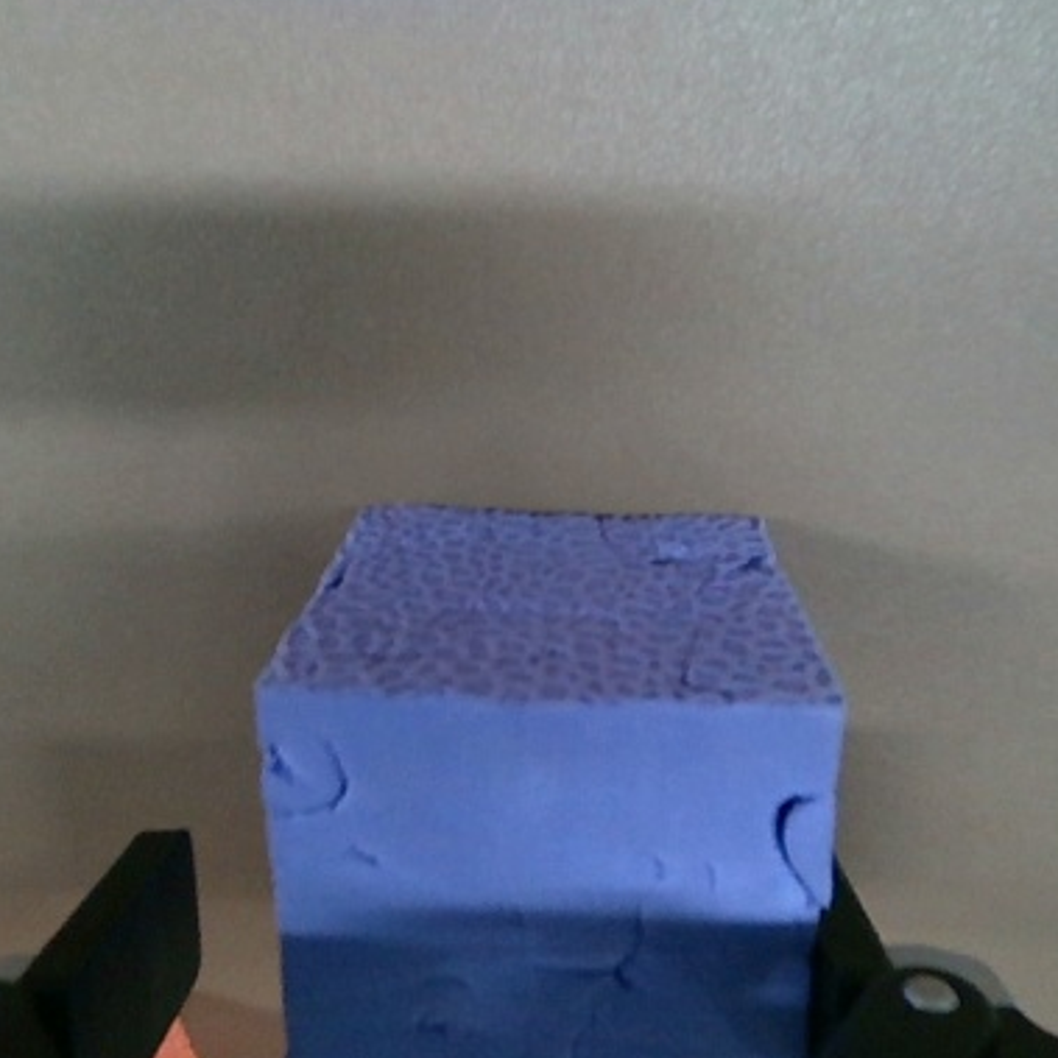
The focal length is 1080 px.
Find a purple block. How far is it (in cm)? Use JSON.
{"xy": [556, 729], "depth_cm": 10.5}
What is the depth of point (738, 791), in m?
0.106
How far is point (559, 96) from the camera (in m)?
0.147
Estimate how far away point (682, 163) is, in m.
0.148
